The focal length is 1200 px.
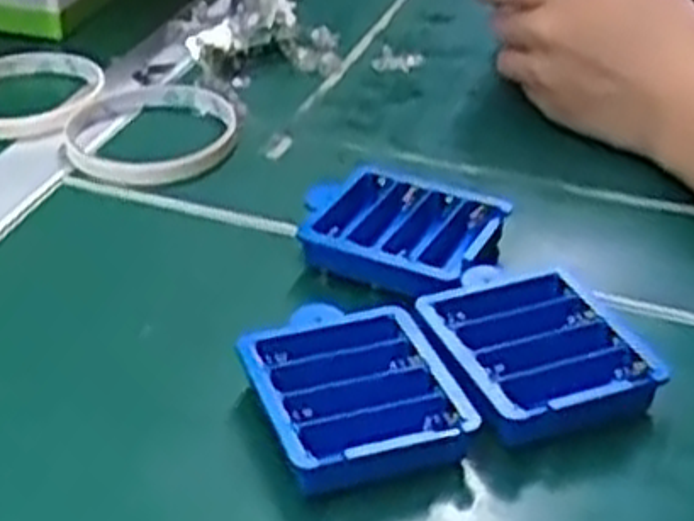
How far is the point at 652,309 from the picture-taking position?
460mm

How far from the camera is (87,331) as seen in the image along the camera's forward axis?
47.5cm

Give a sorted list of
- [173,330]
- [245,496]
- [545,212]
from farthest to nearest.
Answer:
1. [545,212]
2. [173,330]
3. [245,496]

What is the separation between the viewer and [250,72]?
624mm

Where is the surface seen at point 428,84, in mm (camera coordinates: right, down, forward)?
(42, -91, 620)

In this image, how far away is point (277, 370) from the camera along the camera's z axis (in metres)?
0.407

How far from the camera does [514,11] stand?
1.890 feet

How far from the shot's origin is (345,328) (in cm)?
42.8

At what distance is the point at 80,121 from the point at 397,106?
158 mm

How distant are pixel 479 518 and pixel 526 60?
26.4cm

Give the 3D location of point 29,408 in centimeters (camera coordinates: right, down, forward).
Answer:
(-11.6, 5.4, 43.3)

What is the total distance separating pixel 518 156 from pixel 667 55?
0.080 metres

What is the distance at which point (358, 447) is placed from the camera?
377 millimetres

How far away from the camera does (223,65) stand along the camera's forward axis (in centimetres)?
62.9

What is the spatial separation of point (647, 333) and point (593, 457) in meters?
0.057

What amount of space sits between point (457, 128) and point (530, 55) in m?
0.048

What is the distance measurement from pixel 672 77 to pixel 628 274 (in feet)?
0.304

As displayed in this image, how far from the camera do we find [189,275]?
0.492m

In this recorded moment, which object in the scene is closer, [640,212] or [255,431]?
[255,431]

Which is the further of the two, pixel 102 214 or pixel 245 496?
pixel 102 214

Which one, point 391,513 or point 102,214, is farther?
point 102,214

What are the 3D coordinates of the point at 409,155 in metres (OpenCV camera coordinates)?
(0.029, -0.050, 0.568)

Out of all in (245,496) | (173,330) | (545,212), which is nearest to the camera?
(245,496)
